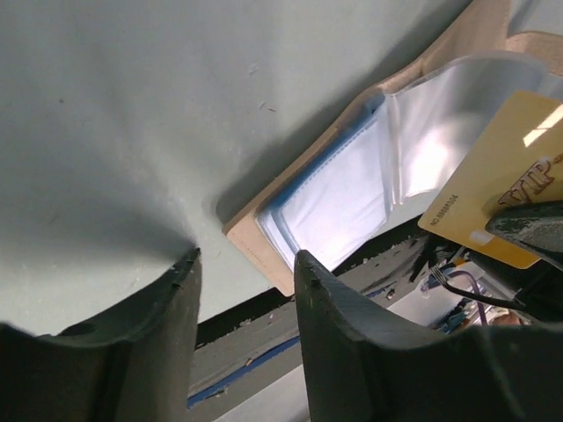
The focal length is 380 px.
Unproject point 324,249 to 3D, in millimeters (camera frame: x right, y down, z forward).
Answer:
(21, 19, 194)

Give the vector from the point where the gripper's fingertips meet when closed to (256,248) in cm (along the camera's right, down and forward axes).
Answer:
(0.2, -0.3, 1.6)

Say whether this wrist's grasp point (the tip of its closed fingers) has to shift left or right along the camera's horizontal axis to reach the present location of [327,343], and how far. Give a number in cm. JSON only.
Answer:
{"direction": "right", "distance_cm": 2.4}

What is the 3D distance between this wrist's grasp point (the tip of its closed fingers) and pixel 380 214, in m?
0.095

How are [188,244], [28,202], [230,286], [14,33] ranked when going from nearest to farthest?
[14,33], [28,202], [188,244], [230,286]

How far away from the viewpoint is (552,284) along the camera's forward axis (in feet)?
1.127

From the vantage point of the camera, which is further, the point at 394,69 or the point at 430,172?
the point at 430,172

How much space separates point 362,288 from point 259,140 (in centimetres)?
21.4

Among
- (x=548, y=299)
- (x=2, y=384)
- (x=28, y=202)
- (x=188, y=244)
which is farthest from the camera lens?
(x=548, y=299)

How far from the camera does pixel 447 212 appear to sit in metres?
0.184

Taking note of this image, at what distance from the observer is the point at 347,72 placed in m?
0.136

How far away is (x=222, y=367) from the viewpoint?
231 mm

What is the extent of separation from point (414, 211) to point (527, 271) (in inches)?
6.37

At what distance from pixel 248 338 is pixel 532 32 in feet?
0.717

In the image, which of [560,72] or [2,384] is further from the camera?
[560,72]

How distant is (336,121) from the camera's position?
0.485ft

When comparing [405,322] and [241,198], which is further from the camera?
[241,198]

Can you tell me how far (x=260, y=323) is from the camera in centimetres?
22.6

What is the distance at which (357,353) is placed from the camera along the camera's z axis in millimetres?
66

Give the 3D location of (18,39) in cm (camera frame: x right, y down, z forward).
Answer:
(-5.1, -3.3, 6.9)

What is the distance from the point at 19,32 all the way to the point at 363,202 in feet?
0.505

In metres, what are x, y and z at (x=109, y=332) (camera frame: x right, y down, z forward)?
(-0.033, 0.023, 0.069)

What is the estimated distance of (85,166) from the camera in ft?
0.309

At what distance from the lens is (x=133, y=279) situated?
0.437 feet

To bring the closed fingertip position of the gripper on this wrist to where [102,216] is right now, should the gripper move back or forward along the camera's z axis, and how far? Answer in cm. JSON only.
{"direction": "back", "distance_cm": 4.1}

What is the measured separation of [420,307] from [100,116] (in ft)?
1.737
